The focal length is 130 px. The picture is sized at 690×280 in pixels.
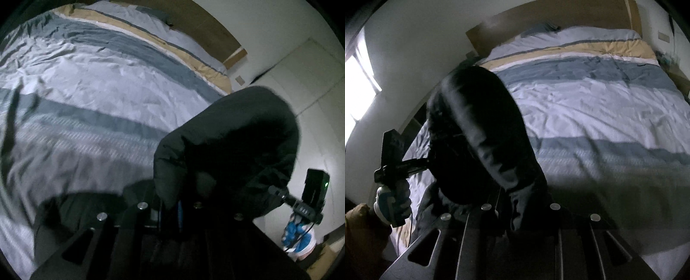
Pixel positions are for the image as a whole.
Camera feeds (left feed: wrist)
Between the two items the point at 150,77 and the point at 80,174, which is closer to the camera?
the point at 80,174

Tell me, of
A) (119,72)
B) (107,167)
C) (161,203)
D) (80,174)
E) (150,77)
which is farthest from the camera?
(150,77)

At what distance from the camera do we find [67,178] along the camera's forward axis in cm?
16.8

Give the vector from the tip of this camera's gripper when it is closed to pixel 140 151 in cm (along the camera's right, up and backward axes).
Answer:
(-6.4, 2.0, -15.7)

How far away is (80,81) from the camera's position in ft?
0.845

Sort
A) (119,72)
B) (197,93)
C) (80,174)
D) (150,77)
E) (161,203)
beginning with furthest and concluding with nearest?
1. (197,93)
2. (150,77)
3. (119,72)
4. (80,174)
5. (161,203)

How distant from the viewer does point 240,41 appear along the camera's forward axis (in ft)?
3.254

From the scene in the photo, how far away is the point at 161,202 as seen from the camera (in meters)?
0.083

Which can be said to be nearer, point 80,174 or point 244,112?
point 244,112

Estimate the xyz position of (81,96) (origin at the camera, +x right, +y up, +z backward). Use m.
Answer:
(-0.209, 0.113, -0.247)

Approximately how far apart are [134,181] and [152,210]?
180 mm

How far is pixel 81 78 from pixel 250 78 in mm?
1975

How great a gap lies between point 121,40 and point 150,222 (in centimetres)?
73.6

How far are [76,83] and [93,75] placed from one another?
0.208 feet

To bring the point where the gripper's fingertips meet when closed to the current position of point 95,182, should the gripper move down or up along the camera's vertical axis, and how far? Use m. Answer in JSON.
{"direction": "down", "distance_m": 0.031}

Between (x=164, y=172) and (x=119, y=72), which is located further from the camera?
(x=119, y=72)

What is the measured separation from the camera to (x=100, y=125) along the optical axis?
25.2 centimetres

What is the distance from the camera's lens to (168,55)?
703mm

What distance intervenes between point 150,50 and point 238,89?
5.091ft

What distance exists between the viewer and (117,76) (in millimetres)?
348

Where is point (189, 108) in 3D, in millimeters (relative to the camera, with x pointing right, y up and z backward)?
(73, 145, -510)

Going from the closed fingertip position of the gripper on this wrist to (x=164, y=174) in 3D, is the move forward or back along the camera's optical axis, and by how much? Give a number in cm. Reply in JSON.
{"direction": "back", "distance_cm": 3.4}

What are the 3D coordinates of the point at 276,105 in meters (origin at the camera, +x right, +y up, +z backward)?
(0.109, 0.040, -0.101)

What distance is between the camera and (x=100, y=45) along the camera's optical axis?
14.42 inches

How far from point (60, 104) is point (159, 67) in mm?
467

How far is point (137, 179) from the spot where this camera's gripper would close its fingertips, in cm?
14.2

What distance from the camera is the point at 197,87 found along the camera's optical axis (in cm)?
69.5
